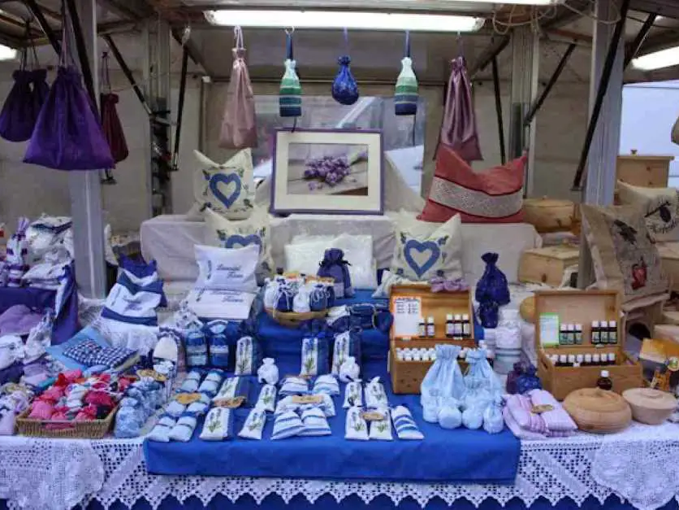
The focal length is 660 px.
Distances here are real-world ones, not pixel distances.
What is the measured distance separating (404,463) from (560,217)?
8.76 ft

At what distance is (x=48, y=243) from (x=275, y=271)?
1.31m

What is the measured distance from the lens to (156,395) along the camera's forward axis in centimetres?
267

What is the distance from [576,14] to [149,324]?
11.3 ft

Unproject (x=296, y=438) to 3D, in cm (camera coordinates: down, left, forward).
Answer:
(67, 16, 242)

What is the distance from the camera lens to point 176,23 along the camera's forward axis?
517 cm

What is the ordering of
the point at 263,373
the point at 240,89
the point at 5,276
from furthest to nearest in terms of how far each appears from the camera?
1. the point at 240,89
2. the point at 5,276
3. the point at 263,373

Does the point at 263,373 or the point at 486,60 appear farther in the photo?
the point at 486,60

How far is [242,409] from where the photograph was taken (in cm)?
265

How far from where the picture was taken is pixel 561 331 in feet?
9.44

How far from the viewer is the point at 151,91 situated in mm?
5002

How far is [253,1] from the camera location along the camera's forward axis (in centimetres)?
420

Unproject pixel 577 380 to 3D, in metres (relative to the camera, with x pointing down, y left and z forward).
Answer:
(0.52, -0.99, 2.73)

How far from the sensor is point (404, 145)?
259 inches

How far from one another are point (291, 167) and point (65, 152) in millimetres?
1805

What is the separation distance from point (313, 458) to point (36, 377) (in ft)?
4.67

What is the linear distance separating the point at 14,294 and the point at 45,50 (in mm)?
3253

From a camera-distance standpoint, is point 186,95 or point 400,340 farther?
point 186,95

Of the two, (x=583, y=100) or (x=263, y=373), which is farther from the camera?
(x=583, y=100)

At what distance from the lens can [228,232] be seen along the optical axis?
3.78m

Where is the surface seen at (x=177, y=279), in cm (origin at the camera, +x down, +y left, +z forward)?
(15, 100, 407)

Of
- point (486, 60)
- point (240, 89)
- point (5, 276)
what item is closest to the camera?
point (5, 276)

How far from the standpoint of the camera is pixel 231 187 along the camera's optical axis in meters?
4.07
